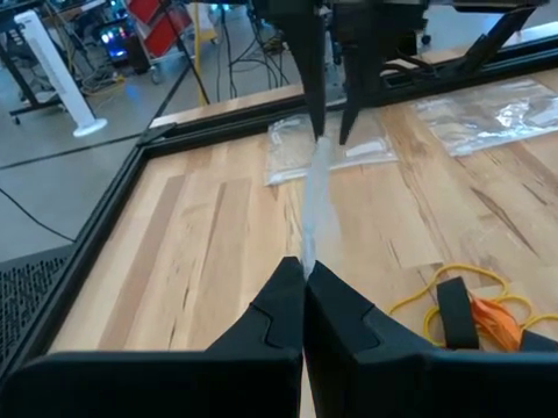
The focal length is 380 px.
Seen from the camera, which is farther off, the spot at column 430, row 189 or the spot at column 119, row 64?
The spot at column 119, row 64.
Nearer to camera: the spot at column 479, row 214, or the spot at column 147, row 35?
The spot at column 479, row 214.
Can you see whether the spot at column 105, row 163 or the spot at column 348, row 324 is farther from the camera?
The spot at column 105, row 163.
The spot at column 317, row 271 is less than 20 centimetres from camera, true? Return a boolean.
True
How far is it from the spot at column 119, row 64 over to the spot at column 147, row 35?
52.9 centimetres.
